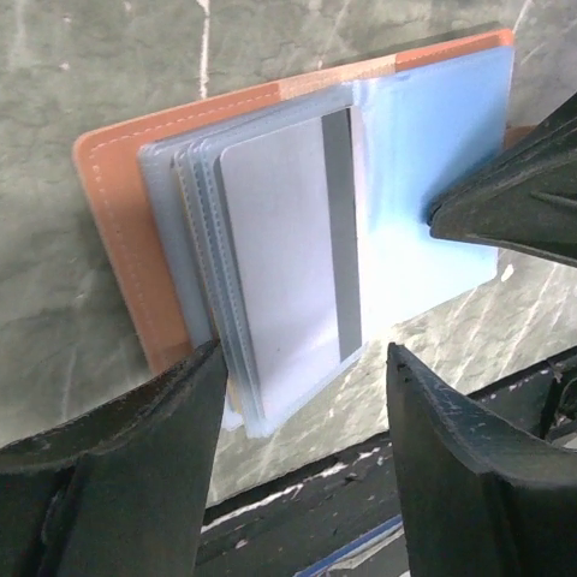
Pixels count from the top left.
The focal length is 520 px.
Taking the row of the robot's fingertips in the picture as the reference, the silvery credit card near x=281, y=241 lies above it.
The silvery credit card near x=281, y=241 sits 3.3 centimetres from the gripper's fingertips.
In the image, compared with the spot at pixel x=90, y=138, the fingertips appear lower.
